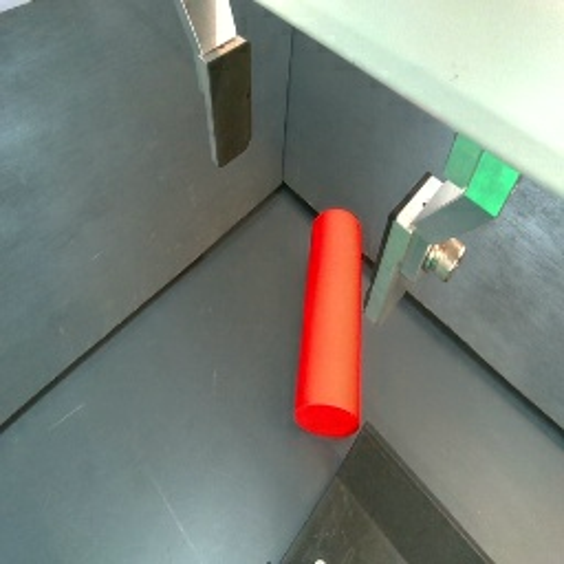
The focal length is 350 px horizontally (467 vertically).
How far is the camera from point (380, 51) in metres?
0.075

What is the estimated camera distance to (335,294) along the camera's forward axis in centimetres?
28.8

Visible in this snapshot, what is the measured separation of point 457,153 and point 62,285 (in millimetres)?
310

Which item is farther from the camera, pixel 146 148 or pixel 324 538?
pixel 146 148

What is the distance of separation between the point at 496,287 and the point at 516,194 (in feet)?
0.201

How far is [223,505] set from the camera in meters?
0.259

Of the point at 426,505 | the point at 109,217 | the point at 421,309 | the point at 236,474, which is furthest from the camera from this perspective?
the point at 421,309

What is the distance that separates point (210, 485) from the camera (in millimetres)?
265

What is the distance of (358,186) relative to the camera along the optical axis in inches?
14.32

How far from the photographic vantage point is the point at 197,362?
1.025 feet

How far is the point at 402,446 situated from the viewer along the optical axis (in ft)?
0.915

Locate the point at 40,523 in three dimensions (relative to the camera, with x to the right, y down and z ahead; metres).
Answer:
(-0.173, 0.132, 0.252)

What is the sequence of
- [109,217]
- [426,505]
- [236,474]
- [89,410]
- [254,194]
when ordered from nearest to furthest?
1. [426,505]
2. [236,474]
3. [89,410]
4. [109,217]
5. [254,194]

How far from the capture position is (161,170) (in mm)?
335

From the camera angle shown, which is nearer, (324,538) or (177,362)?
(324,538)

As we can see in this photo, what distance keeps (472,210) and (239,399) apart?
0.782 feet

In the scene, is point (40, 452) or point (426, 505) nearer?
point (426, 505)

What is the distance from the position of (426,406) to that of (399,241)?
0.222 m

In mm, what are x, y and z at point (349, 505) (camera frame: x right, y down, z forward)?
(54, 122, 253)

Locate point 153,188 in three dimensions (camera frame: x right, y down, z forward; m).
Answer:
(-0.118, -0.070, 0.332)

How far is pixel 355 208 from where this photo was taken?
0.365 meters

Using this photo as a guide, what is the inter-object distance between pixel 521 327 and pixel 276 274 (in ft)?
0.727

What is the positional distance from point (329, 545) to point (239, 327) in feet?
0.516
